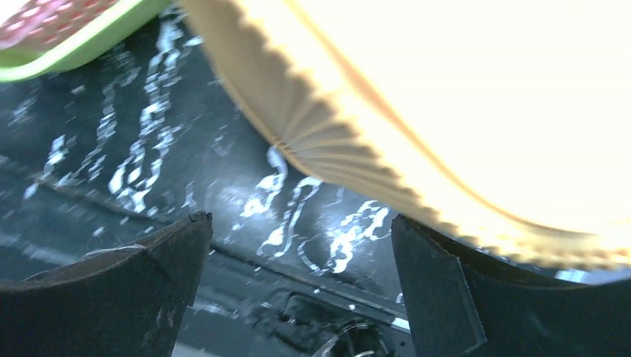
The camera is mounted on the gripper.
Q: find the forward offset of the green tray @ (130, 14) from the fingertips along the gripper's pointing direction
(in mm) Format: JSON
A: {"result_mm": 191}
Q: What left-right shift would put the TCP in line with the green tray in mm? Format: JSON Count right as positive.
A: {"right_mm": -141}
